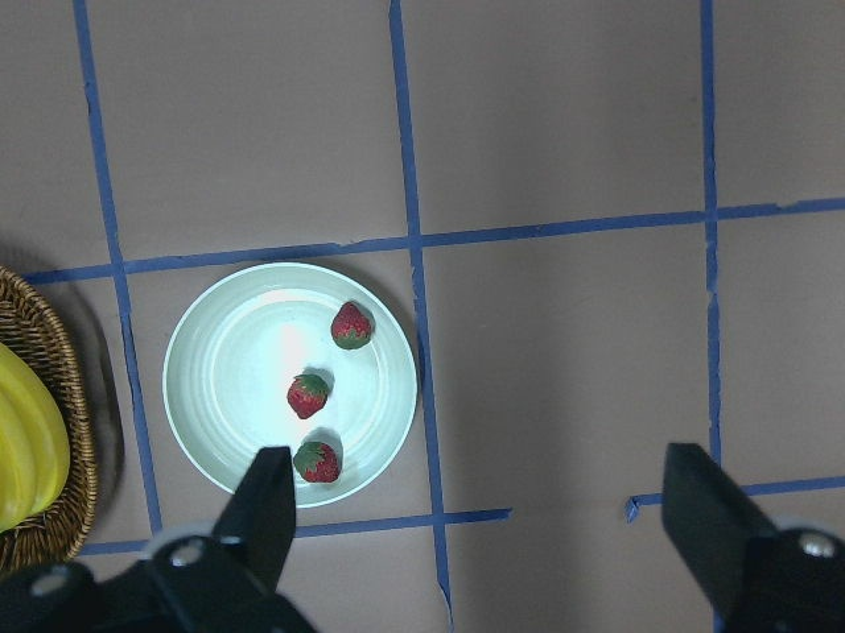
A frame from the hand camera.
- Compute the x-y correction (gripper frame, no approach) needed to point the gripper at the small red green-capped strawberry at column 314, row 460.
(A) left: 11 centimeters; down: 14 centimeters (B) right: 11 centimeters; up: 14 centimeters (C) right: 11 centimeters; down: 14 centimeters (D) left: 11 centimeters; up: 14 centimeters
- A
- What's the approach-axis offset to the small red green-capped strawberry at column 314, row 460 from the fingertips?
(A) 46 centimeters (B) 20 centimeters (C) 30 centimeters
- C
